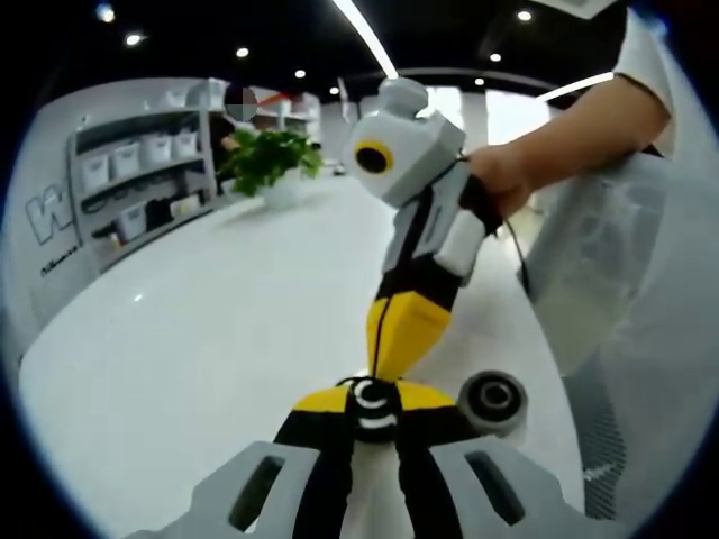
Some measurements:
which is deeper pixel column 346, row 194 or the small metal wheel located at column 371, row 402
Pixel column 346, row 194

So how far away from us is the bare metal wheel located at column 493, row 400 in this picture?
104mm

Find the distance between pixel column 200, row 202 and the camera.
2041mm

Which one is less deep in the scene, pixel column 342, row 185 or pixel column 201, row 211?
Pixel column 342, row 185

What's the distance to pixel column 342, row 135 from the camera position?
4299mm

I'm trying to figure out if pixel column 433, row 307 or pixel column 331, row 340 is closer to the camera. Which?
Pixel column 433, row 307

